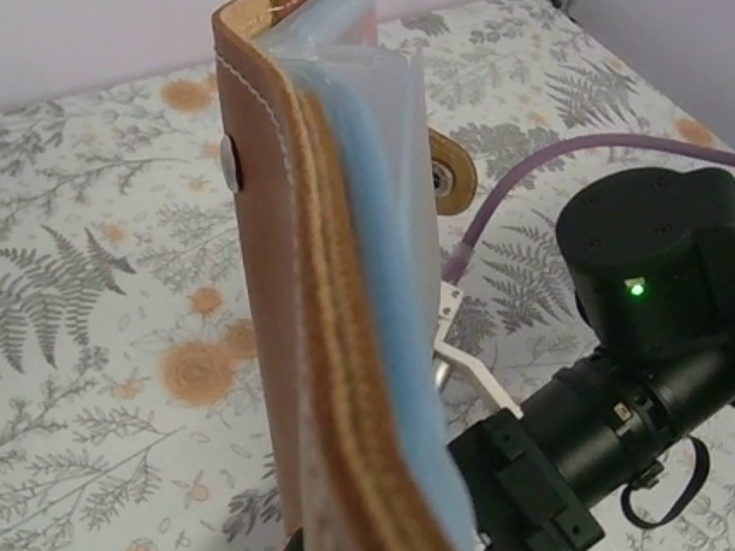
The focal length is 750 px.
Depth estimate for point <660, 431>, please. Measure in mm.
Answer:
324
Not the pixel distance, the real one: how far is point <708, 238> from point <558, 331>, in mm?
Answer:
290
Which lies at the greater depth: point <708, 238> or point <224, 303>?
Answer:
point <224, 303>
Please tell me the depth of point <589, 501> as seen from the camera. Measure in mm.
Answer:
324
Relative to the camera, is point <162, 295> farther off than point <558, 331>? (yes/no)
Answer:
no
Estimate how far point <224, 303> lies from point <469, 229> in the physical scene. Measure in mm.
Answer:
199
how far point <589, 501> from point <660, 431>
Measure in mm.
Answer:
43
Looking at this photo, what's the depth of point <469, 229>, in mm?
Answer:
576
